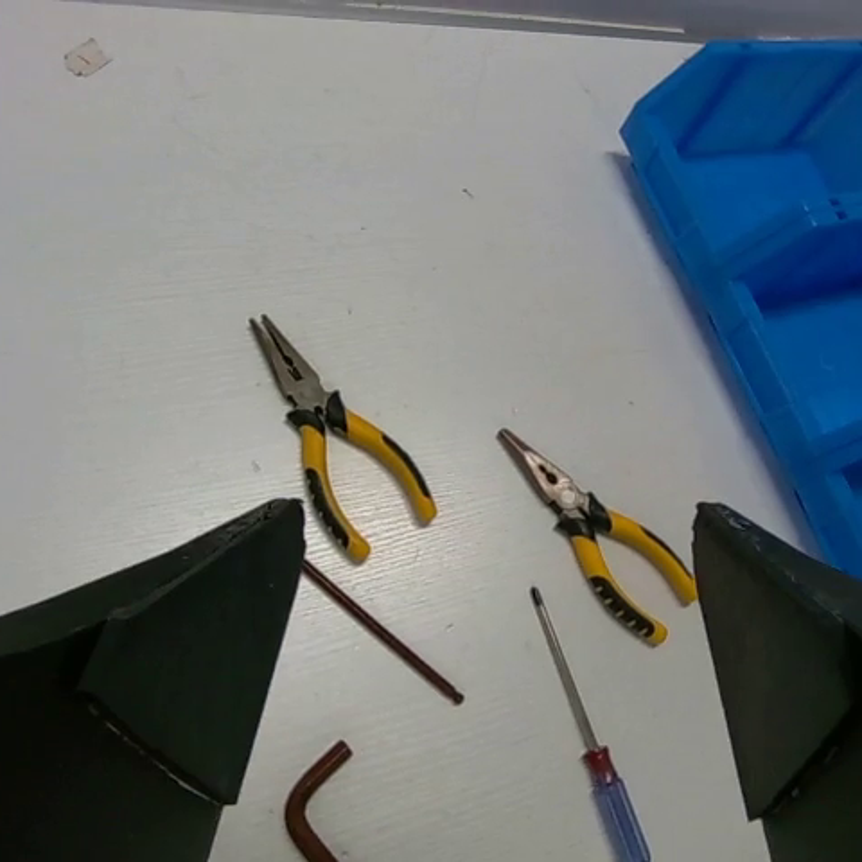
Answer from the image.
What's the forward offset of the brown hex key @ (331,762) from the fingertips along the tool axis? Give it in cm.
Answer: 1.6cm.
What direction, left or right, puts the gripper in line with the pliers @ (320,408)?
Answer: Left.
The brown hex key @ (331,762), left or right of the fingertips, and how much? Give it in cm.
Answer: 9.1cm to the left.
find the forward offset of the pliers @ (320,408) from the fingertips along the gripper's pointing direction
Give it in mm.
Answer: 198mm.
